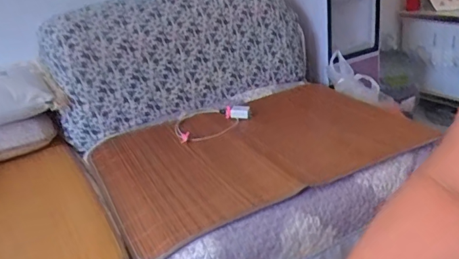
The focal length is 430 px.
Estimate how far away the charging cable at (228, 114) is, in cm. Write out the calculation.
Edge pixels: (174, 130), (250, 116)
Real size: about 24.5 cm
Apparent size = sqrt((250 - 174)^2 + (130 - 116)^2) = 77 px
Depth = focal length * real size / apparent size = 430 * 24.5 / 77 = 136.8 cm
